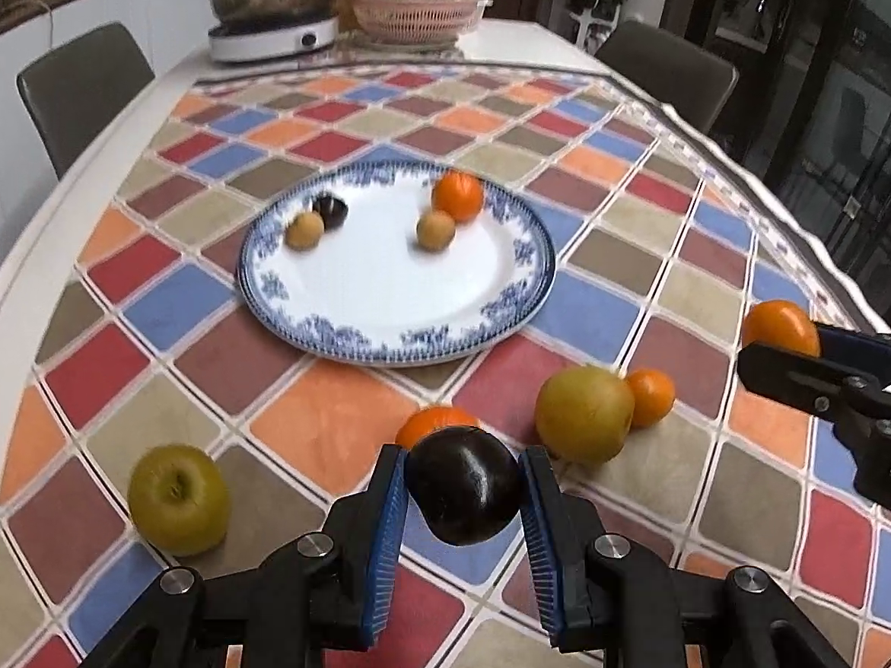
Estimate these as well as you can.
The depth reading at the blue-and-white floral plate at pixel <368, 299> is 11.3 inches.
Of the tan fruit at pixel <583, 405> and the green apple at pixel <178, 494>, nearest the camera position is the green apple.
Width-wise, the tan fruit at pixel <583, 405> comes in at 1.8 inches.
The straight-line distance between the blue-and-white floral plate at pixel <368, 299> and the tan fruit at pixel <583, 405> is 6.0 inches.
